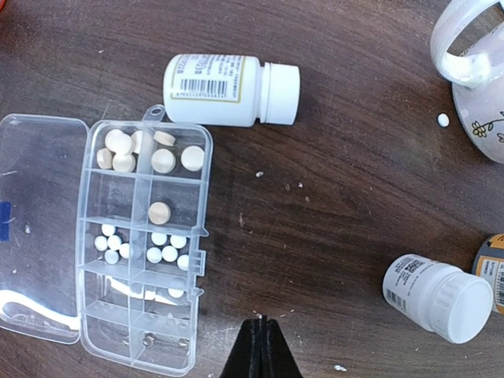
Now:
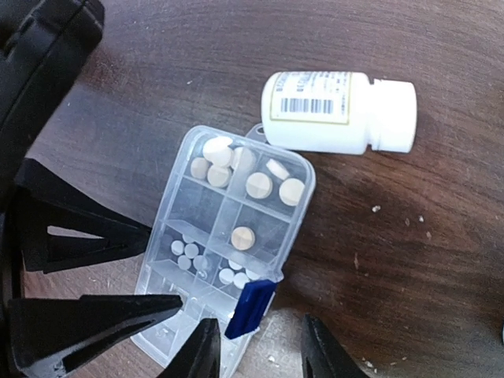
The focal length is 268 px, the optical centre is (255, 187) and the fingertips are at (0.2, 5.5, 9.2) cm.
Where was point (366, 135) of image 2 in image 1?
[255, 111]
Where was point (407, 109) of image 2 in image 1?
[291, 89]
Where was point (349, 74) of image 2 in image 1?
[242, 58]
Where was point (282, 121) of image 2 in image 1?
[181, 99]
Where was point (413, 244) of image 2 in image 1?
[292, 206]
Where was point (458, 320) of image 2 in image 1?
[339, 276]
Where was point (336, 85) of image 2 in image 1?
[230, 68]
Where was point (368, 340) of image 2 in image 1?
[257, 293]
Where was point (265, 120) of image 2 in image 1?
[166, 97]
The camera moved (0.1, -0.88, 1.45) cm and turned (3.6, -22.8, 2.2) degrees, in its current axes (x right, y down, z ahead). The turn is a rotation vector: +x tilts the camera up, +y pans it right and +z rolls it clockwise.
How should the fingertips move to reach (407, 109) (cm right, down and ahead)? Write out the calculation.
Same point in image 1: (291, 89)
Lens distortion: too large to triangulate
Depth by eye ≈ 8.2 cm
Right of the camera ≈ 5.4 cm
Down from the camera ≈ -2.8 cm
Offset = (right, down, depth) - fingertips = (5.4, -2.8, 8.2) - (0.2, 5.5, 9.2) = (5.2, -8.3, -1.0) cm
Would closing now pinch that exact spot? no
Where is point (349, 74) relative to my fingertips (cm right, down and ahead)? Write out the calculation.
Same point in image 1: (242, 58)
Lens distortion: too large to triangulate
Depth by eye ≈ 9.2 cm
Right of the camera ≈ 3.6 cm
Down from the camera ≈ -4.3 cm
Offset = (right, down, depth) - fingertips = (3.6, -4.3, 9.2) - (0.2, 5.5, 9.2) = (3.4, -9.8, 0.0) cm
Would closing now pinch that exact spot? no
